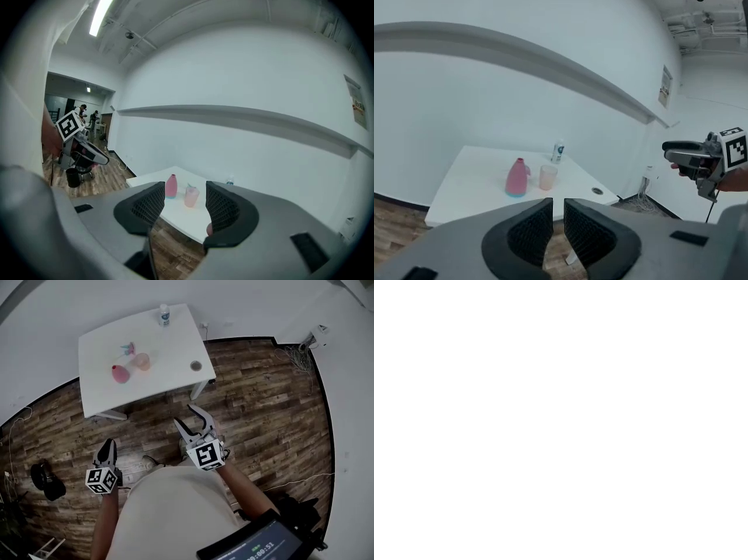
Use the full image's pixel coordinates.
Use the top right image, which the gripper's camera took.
Q1. What's the depth to the cup @ (x=547, y=176), in inches? Return JSON.
A1. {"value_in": 20.0}

Q2. How wide must the gripper open to fit around the container @ (x=516, y=178), in inches? Return JSON.
A2. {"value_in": 3.0}

Q3. Can you tell how far the container @ (x=516, y=178) is from the camera, in inches? Return JSON.
A3. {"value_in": 16.9}

